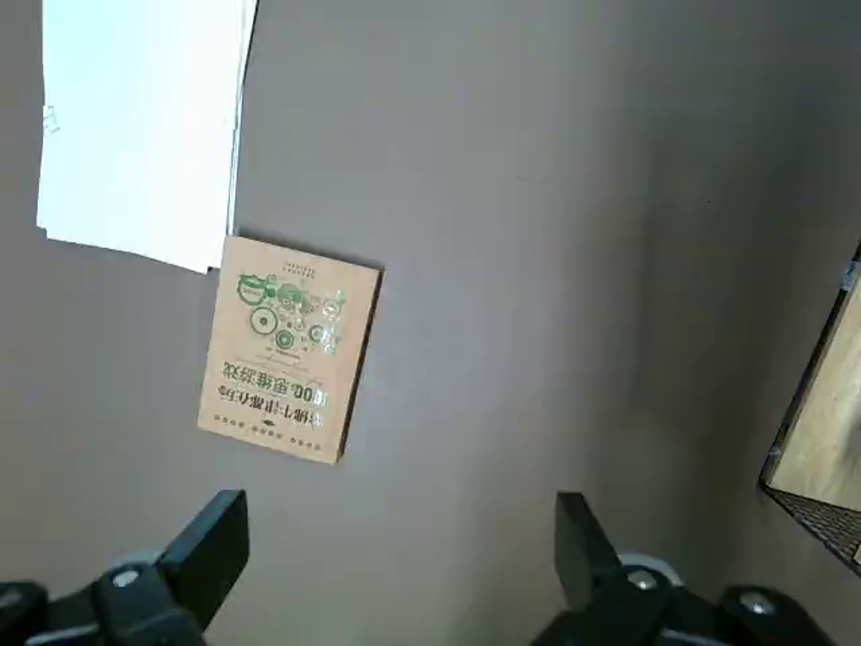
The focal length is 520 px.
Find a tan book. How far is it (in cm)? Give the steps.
Pixel: (291, 322)
Opposite edges: (211, 335), (358, 366)
Apparent span = √((358 - 211)² + (366 - 335)²) = 150 px
Real span ≈ 17.2 cm
Distance = focal length × real span / apparent span = 520 × 17.2 / 150 = 59.6 cm
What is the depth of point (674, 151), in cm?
52.1
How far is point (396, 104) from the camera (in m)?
0.537
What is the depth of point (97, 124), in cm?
57.1
